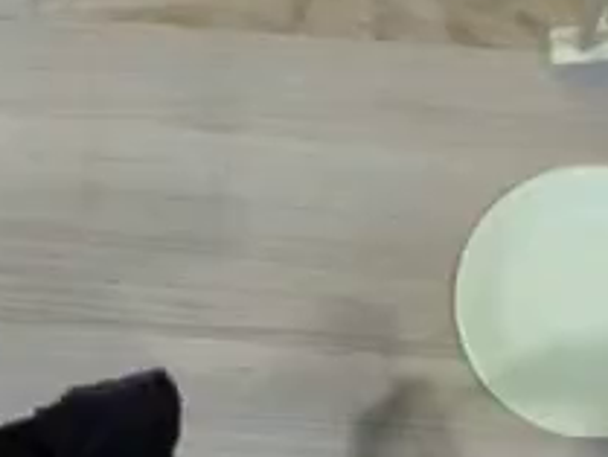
1. So how far is pixel <330, 179> from pixel <522, 432>? I need it in cm. Answer in JSON.
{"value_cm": 13.7}
2. How far off is the yellow plate at <592, 298> from whoever took this picture? I need it in cm. Answer in JSON.
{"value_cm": 43.6}
3. How far away from the viewer does pixel <16, 62> sit? I need it in cm. Answer in JSON.
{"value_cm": 49.4}
4. What is the depth value of pixel <330, 179>? I need it in cm. Answer in JSON.
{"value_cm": 46.7}
5. Compute the depth of pixel <522, 432> in camera coordinates. I need it in cm. Answer in JSON.
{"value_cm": 43.8}
6. How far are the yellow plate at <592, 298> and pixel <496, 21> from each other? I need it in cm. Answer in JSON.
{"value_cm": 12.9}
7. distance from pixel <16, 62> to pixel <152, 211>? I need it in cm. Answer in JSON.
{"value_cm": 9.2}
8. Find the distance between pixel <152, 211> and the camera. I need it in cm. Answer in JSON.
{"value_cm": 47.5}
